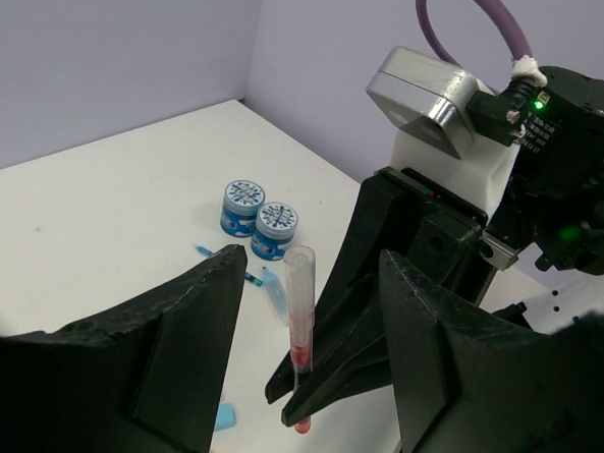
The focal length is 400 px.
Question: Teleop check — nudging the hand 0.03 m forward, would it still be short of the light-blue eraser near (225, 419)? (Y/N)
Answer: N

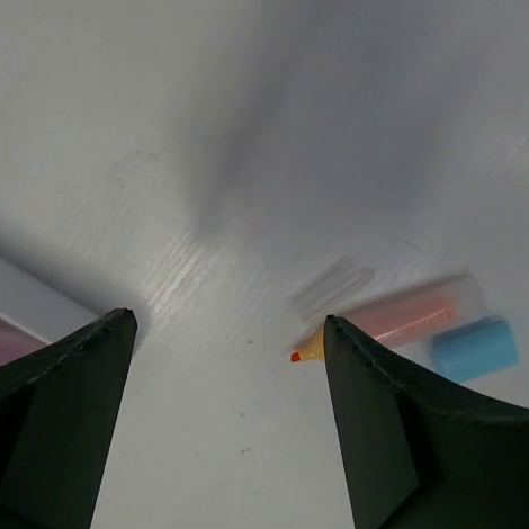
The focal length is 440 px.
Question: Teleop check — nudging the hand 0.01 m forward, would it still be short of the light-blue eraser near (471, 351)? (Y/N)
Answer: Y

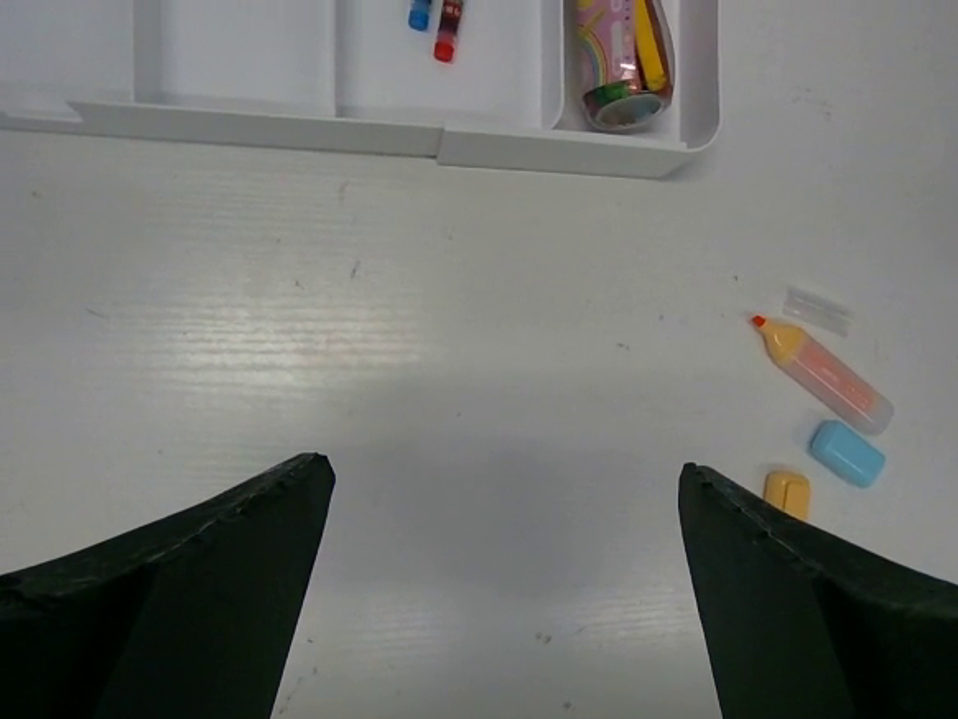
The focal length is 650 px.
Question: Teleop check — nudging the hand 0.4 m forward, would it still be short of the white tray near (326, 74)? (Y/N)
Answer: N

